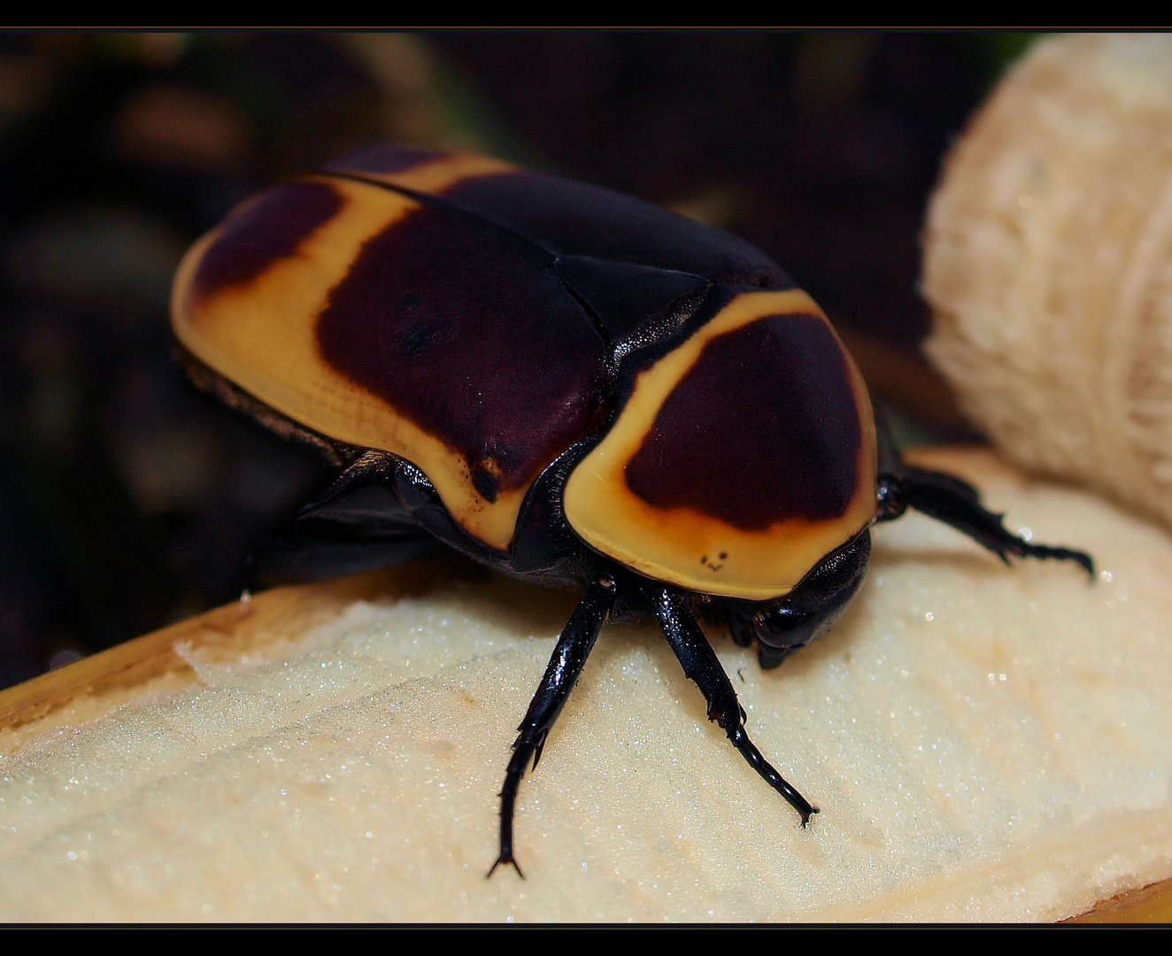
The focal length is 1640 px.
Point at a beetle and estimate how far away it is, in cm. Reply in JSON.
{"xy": [558, 405], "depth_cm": 4.3}
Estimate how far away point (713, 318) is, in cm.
4.5
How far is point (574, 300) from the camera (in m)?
0.045
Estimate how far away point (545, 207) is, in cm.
4.8
